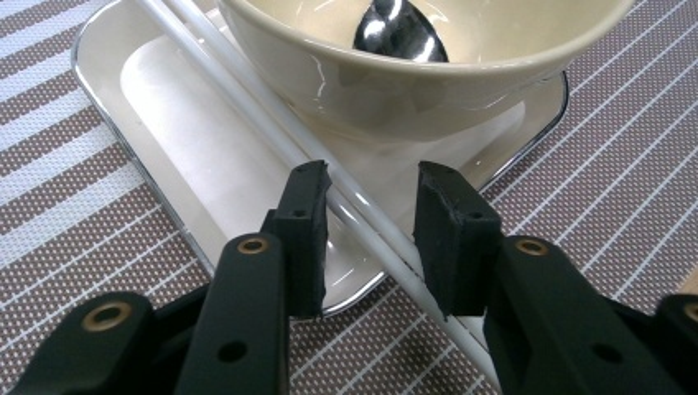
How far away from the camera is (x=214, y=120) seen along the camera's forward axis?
14.2cm

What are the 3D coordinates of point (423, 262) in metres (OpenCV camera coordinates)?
(0.020, 0.017, 0.095)

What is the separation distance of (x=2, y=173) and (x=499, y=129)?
7.56 inches

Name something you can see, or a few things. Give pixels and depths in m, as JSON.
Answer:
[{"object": "white tray", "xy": [190, 155], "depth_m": 0.136}, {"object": "cream bowl", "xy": [428, 74], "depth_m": 0.072}, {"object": "shiny silver spoon", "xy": [399, 32], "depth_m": 0.123}, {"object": "placemat", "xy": [74, 239], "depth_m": 0.124}]

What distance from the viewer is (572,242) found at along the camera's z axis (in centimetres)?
13.1

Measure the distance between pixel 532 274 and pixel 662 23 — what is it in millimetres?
195

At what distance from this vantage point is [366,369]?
4.43 inches

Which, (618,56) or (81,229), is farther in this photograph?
(618,56)

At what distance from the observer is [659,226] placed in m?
0.14

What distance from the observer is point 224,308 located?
0.186 feet

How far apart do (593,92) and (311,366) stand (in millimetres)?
164

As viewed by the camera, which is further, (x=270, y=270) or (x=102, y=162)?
(x=102, y=162)

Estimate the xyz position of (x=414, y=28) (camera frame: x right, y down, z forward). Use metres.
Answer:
(0.022, -0.058, 0.123)

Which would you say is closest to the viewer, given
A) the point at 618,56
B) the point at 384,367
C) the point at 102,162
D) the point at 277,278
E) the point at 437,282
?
the point at 277,278

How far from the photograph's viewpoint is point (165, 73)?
15.0 centimetres

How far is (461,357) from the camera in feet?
0.38

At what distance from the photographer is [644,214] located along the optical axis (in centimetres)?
13.7

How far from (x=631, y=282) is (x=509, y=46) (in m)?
0.10
